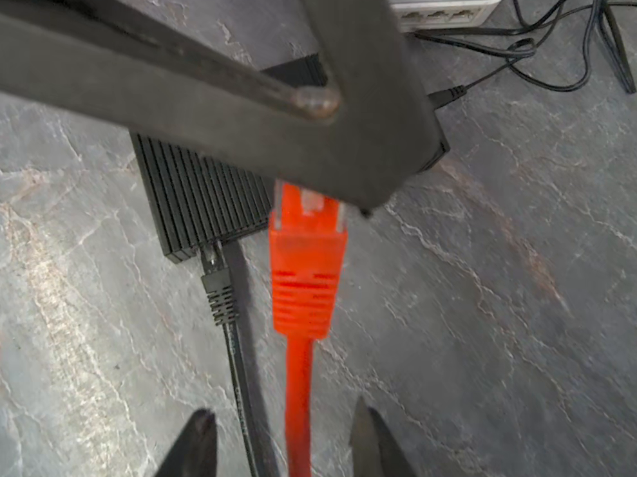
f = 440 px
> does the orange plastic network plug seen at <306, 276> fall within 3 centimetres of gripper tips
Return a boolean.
False
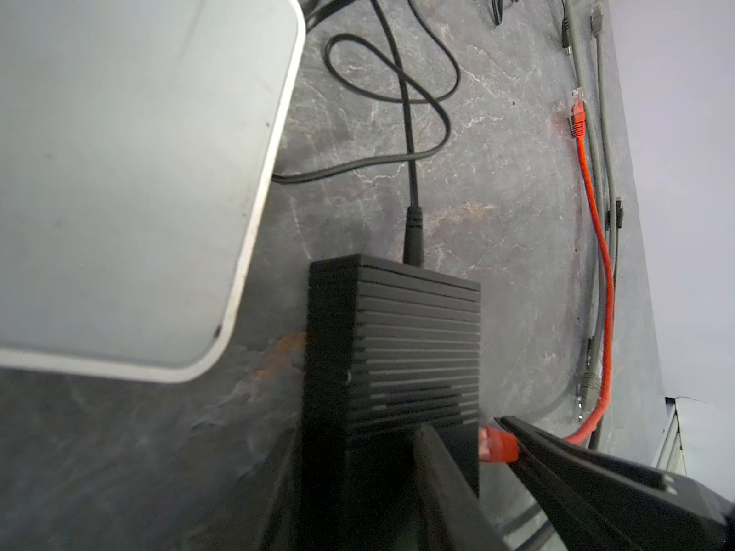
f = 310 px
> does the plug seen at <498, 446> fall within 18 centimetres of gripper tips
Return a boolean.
True
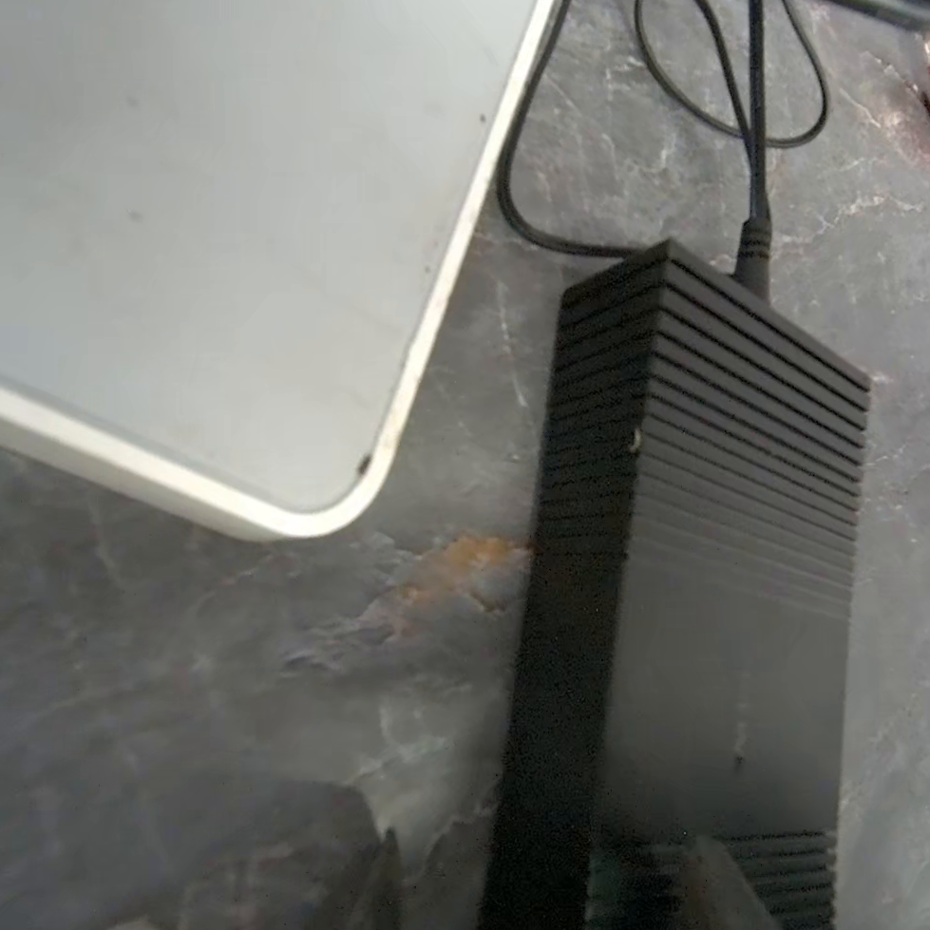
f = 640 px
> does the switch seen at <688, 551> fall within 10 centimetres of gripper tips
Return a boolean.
True
